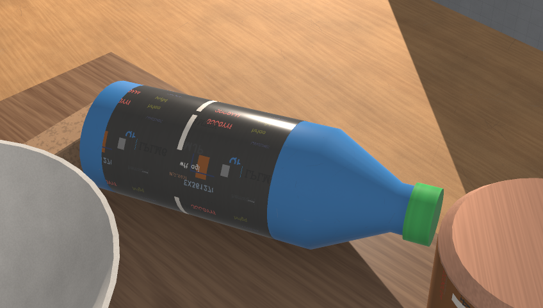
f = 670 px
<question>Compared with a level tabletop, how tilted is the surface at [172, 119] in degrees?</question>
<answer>19</answer>
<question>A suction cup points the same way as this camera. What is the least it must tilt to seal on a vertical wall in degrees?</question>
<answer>37</answer>
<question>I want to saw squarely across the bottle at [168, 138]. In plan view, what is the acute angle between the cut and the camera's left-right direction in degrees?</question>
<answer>64</answer>
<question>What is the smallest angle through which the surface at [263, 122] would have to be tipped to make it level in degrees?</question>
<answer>3</answer>
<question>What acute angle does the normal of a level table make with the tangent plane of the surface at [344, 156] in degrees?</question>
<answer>62</answer>
